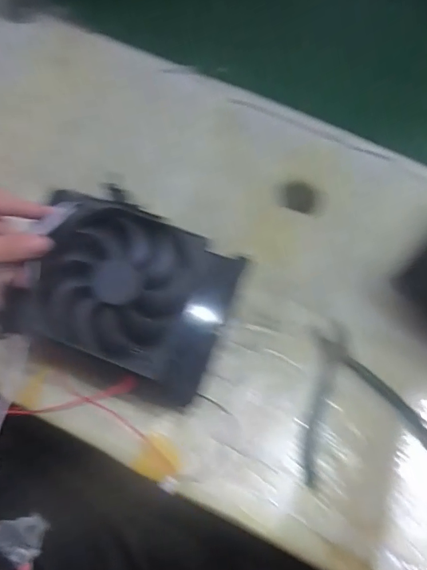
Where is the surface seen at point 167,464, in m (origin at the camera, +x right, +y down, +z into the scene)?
(-0.040, 0.157, 0.366)

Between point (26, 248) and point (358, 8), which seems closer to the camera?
point (26, 248)

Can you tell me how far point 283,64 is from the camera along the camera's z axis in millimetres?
1002

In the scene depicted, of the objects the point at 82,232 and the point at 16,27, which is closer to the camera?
the point at 82,232

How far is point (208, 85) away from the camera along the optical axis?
0.533 meters

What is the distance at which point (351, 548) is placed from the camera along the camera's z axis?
0.353 meters

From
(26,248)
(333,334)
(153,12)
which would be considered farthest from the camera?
(153,12)

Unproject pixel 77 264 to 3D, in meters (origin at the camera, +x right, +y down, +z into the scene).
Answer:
(-0.109, -0.015, 0.347)

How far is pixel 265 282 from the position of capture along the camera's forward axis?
1.454ft

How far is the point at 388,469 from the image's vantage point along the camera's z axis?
1.263 ft

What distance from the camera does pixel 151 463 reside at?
1.203 feet

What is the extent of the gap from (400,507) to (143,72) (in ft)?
1.724

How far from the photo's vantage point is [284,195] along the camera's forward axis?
19.37 inches

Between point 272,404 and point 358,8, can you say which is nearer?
point 272,404

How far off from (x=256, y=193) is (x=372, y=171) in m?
0.128

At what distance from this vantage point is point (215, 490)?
1.187 feet

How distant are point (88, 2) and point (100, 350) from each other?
3.281 feet

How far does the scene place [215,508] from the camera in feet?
1.178

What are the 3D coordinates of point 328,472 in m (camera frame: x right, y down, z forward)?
(0.100, 0.165, 0.377)

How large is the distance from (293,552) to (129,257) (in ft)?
0.919

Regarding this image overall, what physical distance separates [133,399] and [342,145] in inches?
13.93

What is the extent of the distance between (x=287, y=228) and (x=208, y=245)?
0.142 metres

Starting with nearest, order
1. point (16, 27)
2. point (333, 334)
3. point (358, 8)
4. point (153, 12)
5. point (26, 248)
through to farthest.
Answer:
point (26, 248) < point (333, 334) < point (16, 27) < point (358, 8) < point (153, 12)
